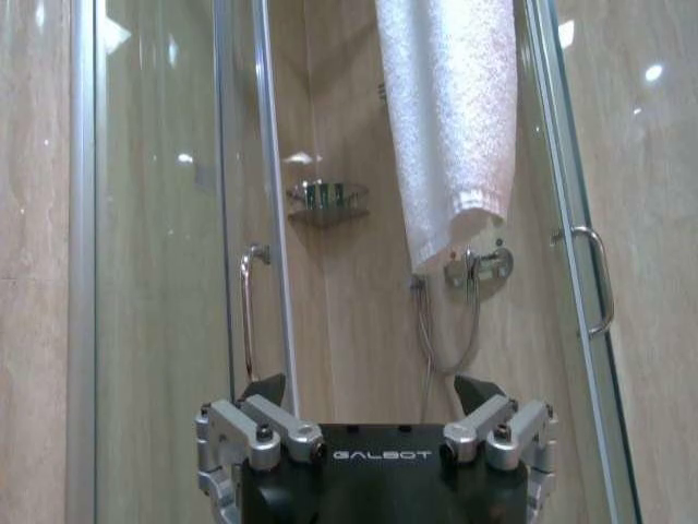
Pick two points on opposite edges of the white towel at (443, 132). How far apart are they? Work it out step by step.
Physical size ≈ 13.8 cm
Opposite edges: (393, 136), (515, 127)
Size in pixels = √((515 − 393)² + (136 − 127)²) = 122 px
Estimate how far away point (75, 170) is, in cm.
67.3
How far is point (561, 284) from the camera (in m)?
0.645
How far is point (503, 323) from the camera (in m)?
1.068
